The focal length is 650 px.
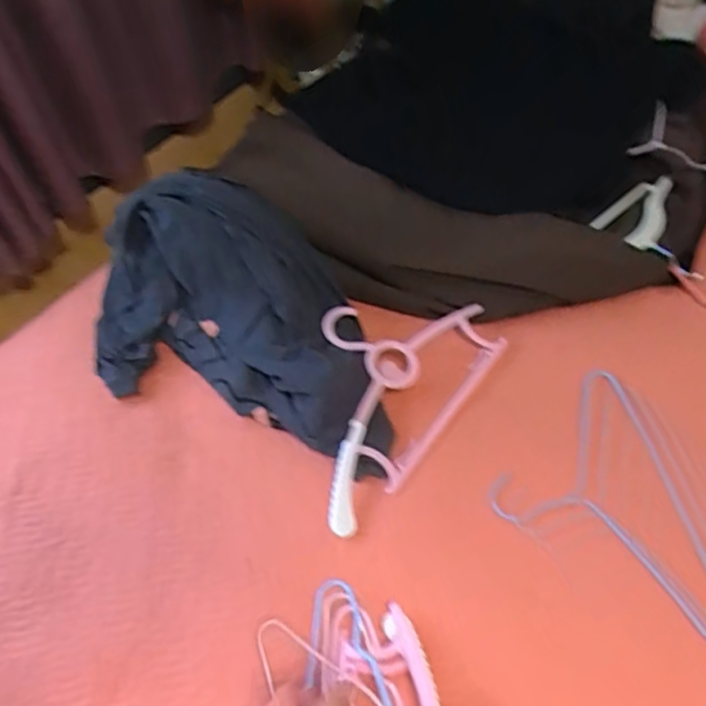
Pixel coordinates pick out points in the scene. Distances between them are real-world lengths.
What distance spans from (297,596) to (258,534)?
0.237ft

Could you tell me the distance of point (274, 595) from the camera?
0.58m

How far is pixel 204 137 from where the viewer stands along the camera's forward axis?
1789 mm

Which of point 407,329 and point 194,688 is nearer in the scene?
point 194,688

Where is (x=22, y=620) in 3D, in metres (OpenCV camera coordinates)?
(-0.303, 0.245, 0.593)

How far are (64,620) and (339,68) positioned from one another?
0.91m

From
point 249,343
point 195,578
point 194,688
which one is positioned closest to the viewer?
point 194,688

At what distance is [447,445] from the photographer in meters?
0.66

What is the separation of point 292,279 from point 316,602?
12.81 inches

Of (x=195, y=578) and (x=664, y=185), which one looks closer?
(x=195, y=578)

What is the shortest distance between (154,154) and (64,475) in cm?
117.1

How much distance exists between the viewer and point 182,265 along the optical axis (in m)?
0.73

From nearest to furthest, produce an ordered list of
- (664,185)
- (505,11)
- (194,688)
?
(194,688), (664,185), (505,11)

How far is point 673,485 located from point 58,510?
0.61 m

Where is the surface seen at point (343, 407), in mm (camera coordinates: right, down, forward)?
(-9, 55, 652)

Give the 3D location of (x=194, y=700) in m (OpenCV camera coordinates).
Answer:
(-0.131, 0.289, 0.539)

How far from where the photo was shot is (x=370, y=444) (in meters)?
0.65

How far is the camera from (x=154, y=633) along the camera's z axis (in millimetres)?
577

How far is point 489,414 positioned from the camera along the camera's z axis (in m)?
0.68

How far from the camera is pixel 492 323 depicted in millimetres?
758

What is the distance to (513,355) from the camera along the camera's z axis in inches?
28.80

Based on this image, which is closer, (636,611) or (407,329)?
(636,611)

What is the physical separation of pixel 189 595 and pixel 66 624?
0.373ft
